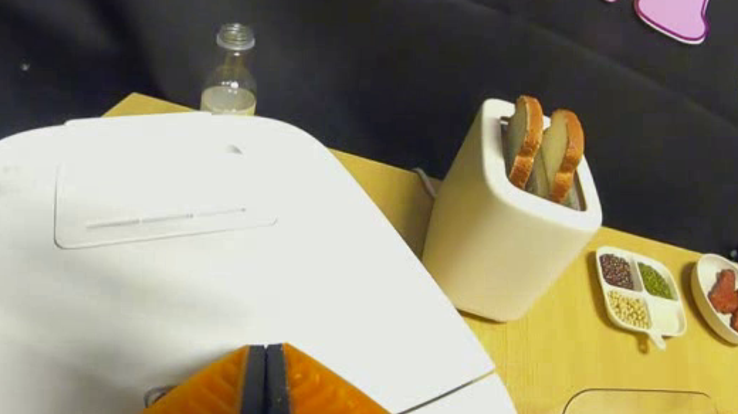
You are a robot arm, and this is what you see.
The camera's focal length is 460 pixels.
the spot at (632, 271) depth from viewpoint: 22.1 in
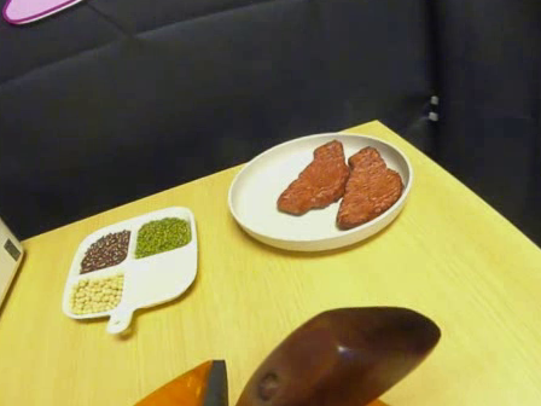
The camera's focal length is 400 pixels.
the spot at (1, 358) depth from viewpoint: 12.1 in
